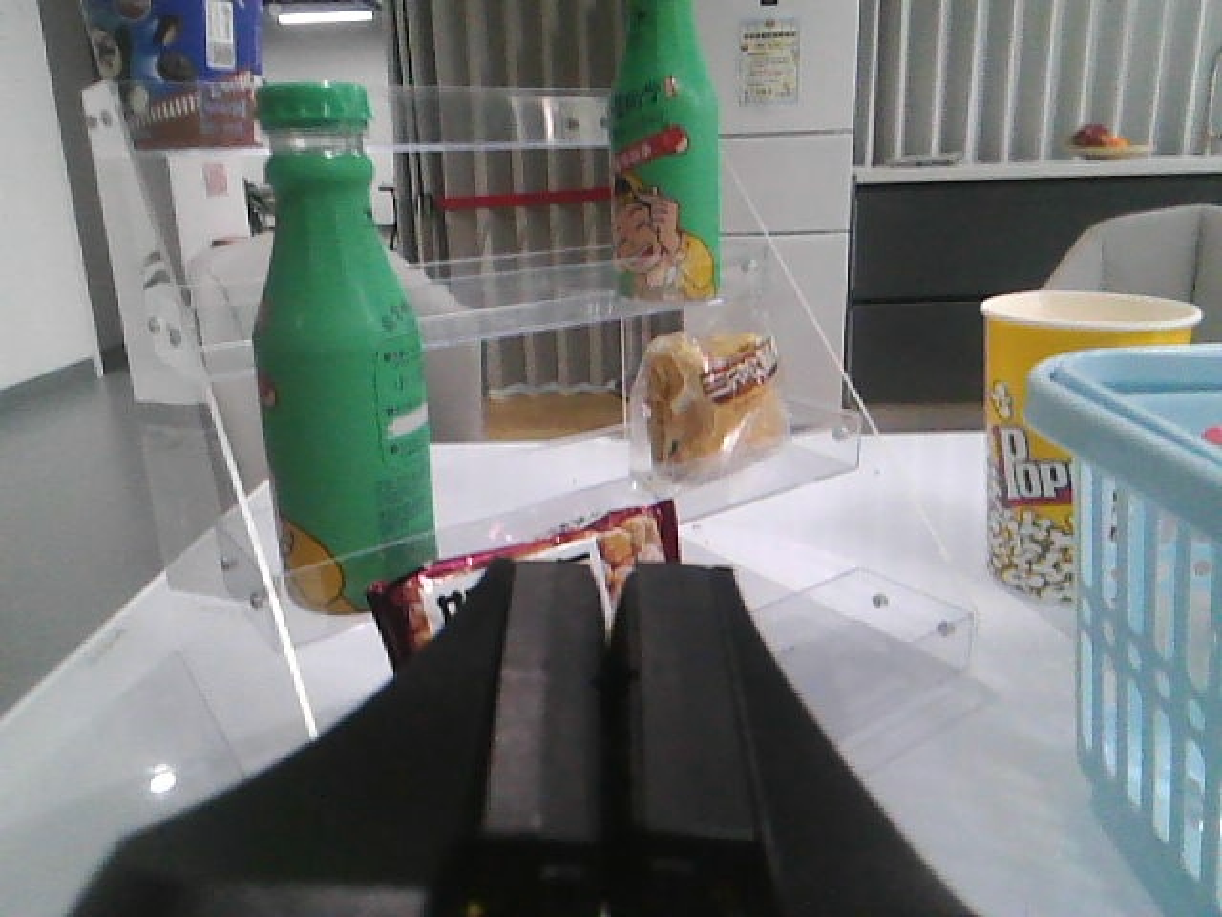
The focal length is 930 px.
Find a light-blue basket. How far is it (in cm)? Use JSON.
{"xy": [1146, 610], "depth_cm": 33.4}
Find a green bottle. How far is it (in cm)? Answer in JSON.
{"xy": [344, 363], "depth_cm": 35.9}
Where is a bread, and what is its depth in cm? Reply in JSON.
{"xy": [705, 400], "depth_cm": 48.4}
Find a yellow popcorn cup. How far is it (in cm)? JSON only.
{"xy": [1028, 459], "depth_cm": 57.1}
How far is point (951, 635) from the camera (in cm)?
54.1
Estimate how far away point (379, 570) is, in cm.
37.7
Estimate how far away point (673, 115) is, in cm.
52.1
